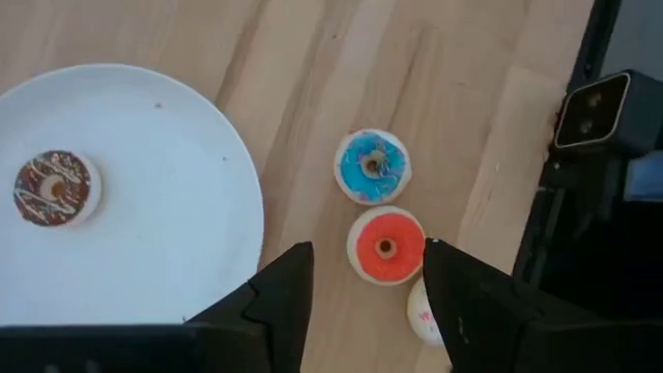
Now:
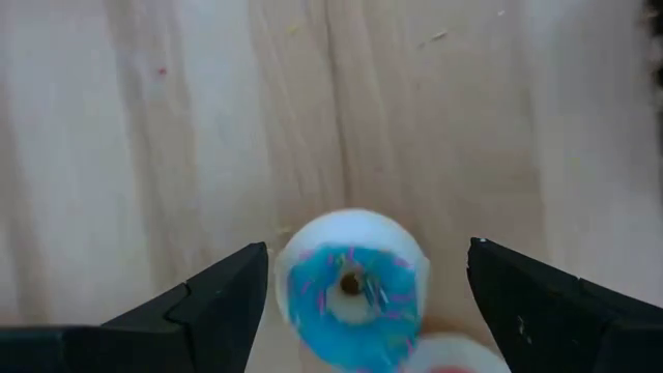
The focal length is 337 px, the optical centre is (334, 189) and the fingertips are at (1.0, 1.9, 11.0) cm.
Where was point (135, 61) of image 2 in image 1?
[324, 24]
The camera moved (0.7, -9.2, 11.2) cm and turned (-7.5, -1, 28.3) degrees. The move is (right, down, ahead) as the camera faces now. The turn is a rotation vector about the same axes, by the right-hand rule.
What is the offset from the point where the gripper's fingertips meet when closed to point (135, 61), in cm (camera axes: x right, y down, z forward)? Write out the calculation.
In image 1: (324, 24)
Lens distortion: small
With the camera's turn undone = (324, 24) rotated by (7.5, 1, -28.3) degrees = (235, -7)
Shift in x = 235 - 135 = 100 px
Pixels from centre = 235 - 334 = -99 px
Depth = (focal length * move right - pixels from centre * move ahead) / shift = (337 * 0.7 - (-99) * 11.2) / 100 = (235.9 - (-1108.8)) / 100 = 1344.7 / 100 = 13.4 cm
Right of the camera = (x - centre x) * depth / focal length = (135 - 334) * 13.4 / 337 = -7.9 cm
Down from the camera = (y - centre y) * depth / focal length = (61 - 189) * 13.4 / 337 = -5.1 cm
Offset = (right, down, depth) - fingertips = (-7.9, -5.1, 13.4) - (1.0, 1.9, 11.0) = (-8.9, -7.0, 2.4) cm
Between the fingers? no
